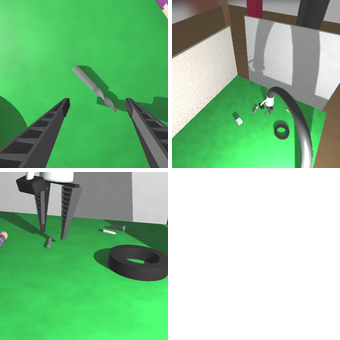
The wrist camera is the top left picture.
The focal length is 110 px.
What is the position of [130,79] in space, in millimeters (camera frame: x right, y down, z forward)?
(52, -5, 114)

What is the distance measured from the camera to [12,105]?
144 millimetres

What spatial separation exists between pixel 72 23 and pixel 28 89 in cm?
9.0

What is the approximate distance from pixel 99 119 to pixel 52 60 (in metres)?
0.092

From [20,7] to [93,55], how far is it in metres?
0.079

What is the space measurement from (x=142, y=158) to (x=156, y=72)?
13.6 cm

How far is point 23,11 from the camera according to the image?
4.11 inches

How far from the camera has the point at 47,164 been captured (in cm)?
17.9

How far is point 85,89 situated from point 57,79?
33 millimetres

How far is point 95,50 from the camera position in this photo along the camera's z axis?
4.26 inches

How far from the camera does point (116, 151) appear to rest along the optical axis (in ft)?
0.506

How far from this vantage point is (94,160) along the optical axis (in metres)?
0.165

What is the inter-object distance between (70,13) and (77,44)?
28 mm

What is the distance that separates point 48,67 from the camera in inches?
4.75

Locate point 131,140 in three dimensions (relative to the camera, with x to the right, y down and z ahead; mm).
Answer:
(67, 79, 144)

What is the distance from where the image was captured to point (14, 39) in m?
0.114

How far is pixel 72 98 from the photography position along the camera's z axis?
130 mm

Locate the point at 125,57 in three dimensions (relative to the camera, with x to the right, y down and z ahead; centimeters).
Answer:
(4.4, -2.8, 10.6)
